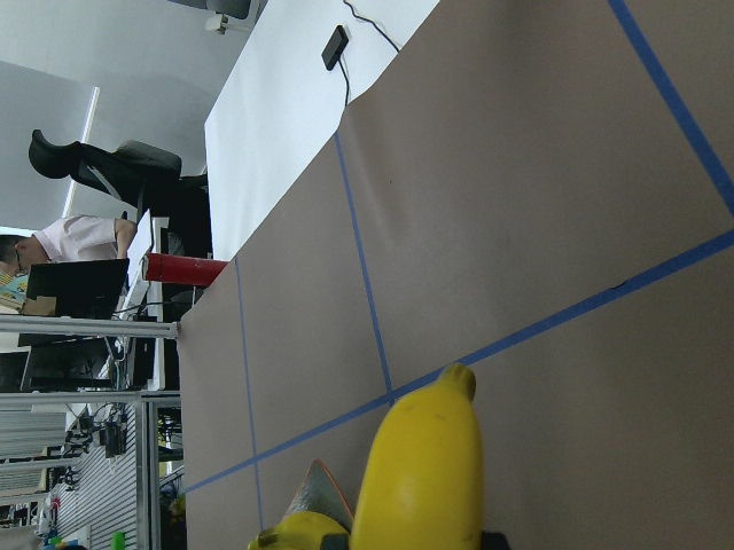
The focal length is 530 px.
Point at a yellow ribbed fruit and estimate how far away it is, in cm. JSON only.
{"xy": [419, 503], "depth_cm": 14.1}
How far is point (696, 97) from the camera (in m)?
0.375
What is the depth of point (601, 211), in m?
0.427
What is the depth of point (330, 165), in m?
0.793
